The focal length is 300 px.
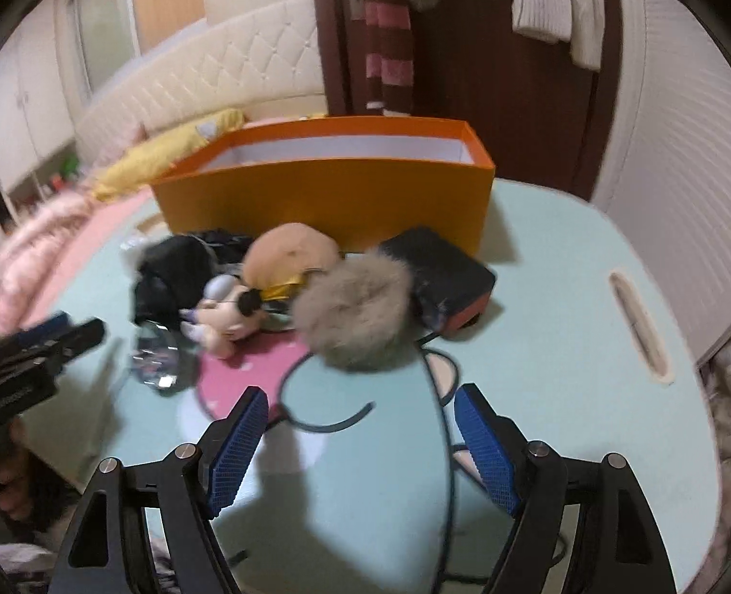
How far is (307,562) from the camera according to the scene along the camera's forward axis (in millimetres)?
74

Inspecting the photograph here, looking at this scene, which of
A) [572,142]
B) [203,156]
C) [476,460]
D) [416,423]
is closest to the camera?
[476,460]

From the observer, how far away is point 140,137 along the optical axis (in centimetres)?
90.3

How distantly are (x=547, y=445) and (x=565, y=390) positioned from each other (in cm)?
7.1

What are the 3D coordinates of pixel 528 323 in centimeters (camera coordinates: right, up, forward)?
(9.3, -1.4, 15.0)

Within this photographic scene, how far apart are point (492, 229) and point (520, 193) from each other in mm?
98

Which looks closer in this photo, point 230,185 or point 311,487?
point 311,487

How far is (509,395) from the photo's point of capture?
121mm

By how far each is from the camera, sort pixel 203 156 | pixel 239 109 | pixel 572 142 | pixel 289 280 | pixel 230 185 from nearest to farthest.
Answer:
1. pixel 289 280
2. pixel 230 185
3. pixel 203 156
4. pixel 572 142
5. pixel 239 109

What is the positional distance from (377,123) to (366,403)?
0.778 ft

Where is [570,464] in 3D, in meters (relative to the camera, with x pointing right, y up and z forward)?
(0.060, -0.047, 0.060)

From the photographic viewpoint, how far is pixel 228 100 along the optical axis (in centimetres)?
78.6

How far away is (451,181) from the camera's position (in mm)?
147

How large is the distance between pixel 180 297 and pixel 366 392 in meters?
0.107

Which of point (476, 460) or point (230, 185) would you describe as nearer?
point (476, 460)

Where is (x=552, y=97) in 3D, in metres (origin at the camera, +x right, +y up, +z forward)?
(0.483, 0.522, 0.521)

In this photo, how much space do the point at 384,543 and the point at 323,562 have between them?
0.078ft

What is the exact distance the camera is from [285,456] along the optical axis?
0.106m

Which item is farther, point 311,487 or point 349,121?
point 349,121

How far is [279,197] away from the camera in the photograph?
0.558 feet

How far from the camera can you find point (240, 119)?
785mm

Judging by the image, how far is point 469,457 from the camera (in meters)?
0.102

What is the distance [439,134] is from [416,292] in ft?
0.605
